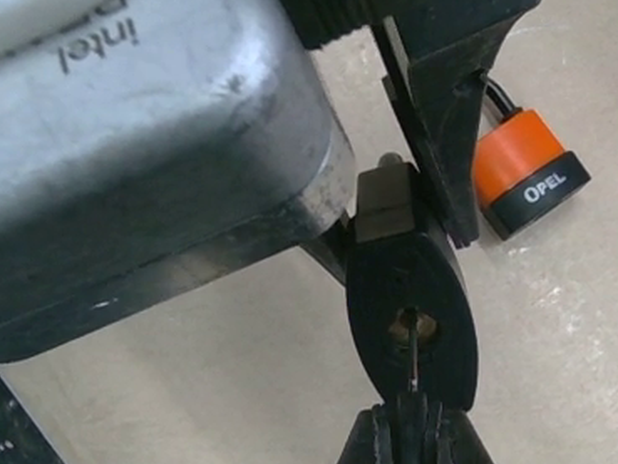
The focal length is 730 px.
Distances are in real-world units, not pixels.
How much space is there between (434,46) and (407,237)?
2.60 inches

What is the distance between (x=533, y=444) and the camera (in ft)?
0.976

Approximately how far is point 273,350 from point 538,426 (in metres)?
0.118

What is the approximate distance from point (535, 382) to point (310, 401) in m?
0.097

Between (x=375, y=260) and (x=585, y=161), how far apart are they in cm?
19.4

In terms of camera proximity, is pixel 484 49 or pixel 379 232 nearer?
pixel 484 49

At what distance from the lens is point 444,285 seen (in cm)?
17.1

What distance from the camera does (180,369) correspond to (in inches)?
11.79

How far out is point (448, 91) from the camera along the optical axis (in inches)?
5.64

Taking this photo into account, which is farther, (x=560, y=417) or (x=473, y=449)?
(x=560, y=417)

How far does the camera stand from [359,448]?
4.32 inches

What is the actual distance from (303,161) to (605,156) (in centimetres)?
30.2

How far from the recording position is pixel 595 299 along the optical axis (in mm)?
311

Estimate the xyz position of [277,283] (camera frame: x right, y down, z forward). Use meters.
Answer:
(-0.012, 0.022, 0.308)

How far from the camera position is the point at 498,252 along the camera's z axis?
1.030ft

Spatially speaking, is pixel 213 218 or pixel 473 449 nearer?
pixel 213 218

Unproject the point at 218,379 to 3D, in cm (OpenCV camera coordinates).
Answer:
(-3.5, 6.0, 29.9)

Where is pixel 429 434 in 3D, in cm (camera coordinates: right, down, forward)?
(2.0, 3.3, 11.5)

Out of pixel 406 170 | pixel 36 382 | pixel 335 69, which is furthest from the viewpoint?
pixel 335 69

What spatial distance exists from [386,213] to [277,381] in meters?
0.141

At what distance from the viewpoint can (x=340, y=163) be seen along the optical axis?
66mm

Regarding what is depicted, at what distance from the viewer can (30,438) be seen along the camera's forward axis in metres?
0.307

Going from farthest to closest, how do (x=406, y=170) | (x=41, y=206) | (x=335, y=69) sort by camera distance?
(x=335, y=69), (x=406, y=170), (x=41, y=206)
